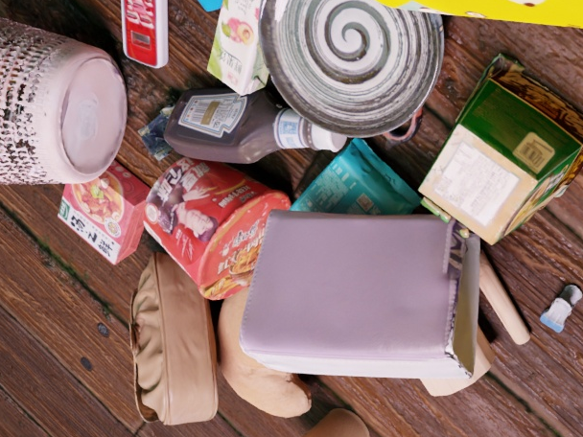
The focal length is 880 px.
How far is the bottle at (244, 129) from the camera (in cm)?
88.3
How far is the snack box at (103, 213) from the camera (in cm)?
109.7
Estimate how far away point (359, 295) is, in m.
0.742
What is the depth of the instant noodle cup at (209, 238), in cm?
94.2
